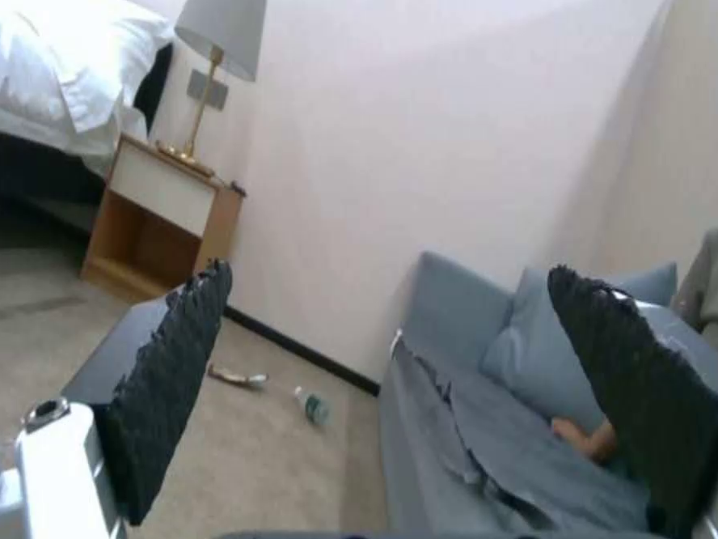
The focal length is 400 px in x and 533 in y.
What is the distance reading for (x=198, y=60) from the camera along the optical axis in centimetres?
186.4

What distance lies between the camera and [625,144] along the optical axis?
6.277 ft

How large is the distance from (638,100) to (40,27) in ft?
7.94

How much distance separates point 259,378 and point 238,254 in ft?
2.20

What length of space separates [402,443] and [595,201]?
1509 millimetres

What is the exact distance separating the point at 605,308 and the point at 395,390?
1.21 metres

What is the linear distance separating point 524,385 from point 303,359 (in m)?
0.98

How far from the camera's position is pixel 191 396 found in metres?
0.09

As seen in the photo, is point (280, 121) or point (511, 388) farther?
point (280, 121)

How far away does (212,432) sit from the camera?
103.7cm

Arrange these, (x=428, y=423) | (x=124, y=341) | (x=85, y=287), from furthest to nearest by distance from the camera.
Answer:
1. (x=85, y=287)
2. (x=428, y=423)
3. (x=124, y=341)

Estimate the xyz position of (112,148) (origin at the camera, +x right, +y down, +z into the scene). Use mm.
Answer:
(-885, -325, 1413)

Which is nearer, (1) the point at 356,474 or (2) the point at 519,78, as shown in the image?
(1) the point at 356,474

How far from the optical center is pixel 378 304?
1.92 meters

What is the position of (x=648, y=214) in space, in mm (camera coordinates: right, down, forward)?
(1194, -168, 1606)

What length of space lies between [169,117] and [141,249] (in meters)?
0.49

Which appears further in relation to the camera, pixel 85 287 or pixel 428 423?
pixel 85 287

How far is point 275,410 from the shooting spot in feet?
4.31

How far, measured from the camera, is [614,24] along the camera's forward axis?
6.145ft

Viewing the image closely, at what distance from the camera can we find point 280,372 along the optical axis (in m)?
1.61

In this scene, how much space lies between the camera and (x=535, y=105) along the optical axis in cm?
188.9

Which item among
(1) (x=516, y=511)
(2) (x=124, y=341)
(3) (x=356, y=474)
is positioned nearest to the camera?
(2) (x=124, y=341)

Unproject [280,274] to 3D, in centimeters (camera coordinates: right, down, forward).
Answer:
(-38.0, 2.1, 190.3)
